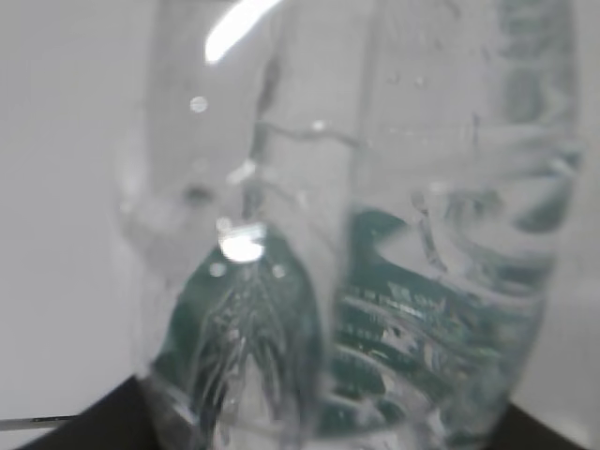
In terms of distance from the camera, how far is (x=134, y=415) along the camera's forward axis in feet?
0.237
